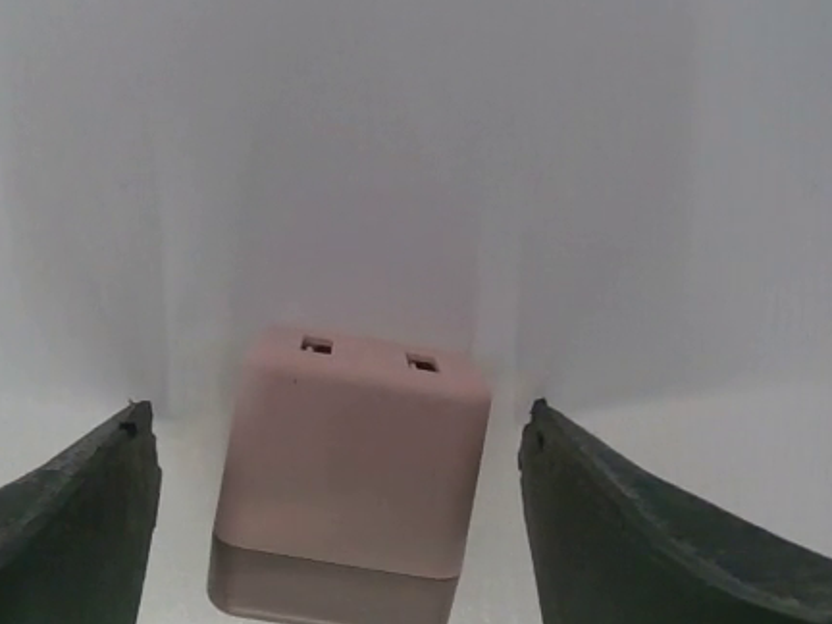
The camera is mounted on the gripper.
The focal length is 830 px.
From the jaws, how far left or right is the brown-pink plug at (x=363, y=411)?
=> Right by 0.4 centimeters.
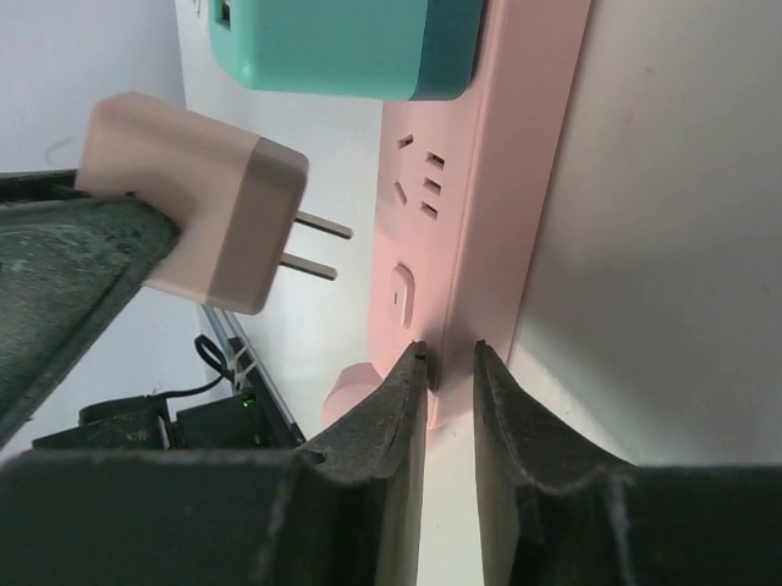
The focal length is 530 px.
From the jaws, how far left or right is the pink power strip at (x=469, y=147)?
=> Right by 0.4 centimeters.
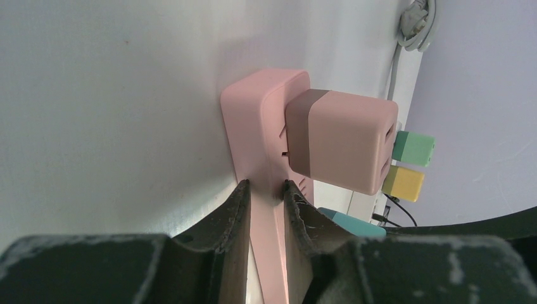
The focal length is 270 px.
From the jaws, how far left or right is the pink adapter at (x=323, y=131)?
=> Right by 2.5 centimeters.
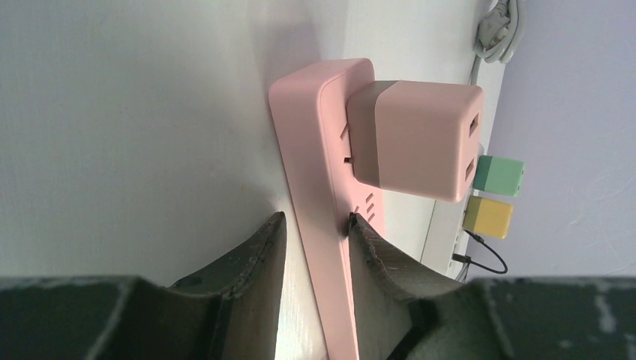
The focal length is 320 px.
From the jaws, how far left or right is the pink power strip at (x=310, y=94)?
=> Left by 0.2 centimeters.
